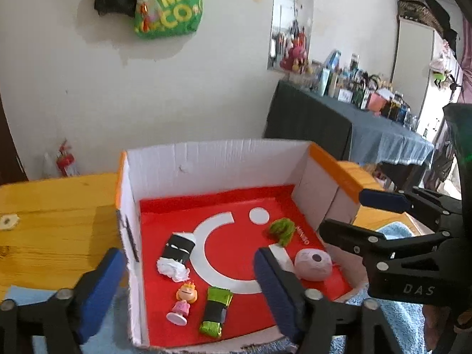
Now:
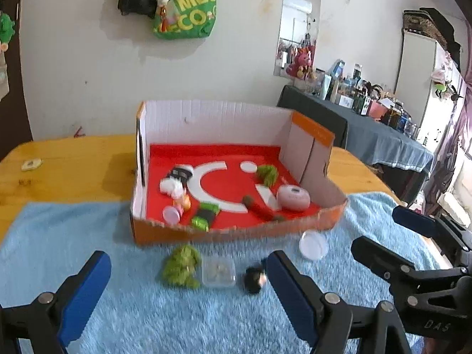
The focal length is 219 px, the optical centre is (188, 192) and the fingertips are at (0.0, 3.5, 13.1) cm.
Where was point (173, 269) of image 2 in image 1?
out of view
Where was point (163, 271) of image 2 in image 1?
out of view
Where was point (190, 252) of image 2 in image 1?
out of view
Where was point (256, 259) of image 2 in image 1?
[273, 352]
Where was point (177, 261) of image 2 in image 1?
out of view
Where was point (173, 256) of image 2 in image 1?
out of view
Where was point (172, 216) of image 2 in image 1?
[177, 319]
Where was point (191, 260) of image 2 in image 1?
out of view
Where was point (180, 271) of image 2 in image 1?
out of view
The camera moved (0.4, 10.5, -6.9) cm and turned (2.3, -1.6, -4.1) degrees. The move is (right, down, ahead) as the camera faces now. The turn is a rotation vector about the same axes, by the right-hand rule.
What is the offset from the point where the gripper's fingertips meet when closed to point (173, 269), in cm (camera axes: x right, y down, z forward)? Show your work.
In image 1: out of view, so can't triangulate
Depth by eye ≈ 19.6 cm
Right of the camera ≈ -1.4 cm
Down from the camera ≈ 7.1 cm
Offset = (right, down, depth) − fingertips = (-1.4, 7.1, 19.6) − (0.0, 3.5, 13.1) = (-1.4, 3.6, 6.5) cm
Would closing now pinch that exact spot? no
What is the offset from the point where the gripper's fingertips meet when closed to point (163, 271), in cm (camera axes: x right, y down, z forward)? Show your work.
In image 1: out of view, so can't triangulate
Depth by eye ≈ 20.1 cm
Right of the camera ≈ -2.4 cm
Down from the camera ≈ 7.5 cm
Offset = (right, down, depth) − fingertips = (-2.4, 7.5, 20.1) − (0.0, 3.5, 13.1) = (-2.4, 4.0, 7.0) cm
Would closing now pinch that exact spot? no
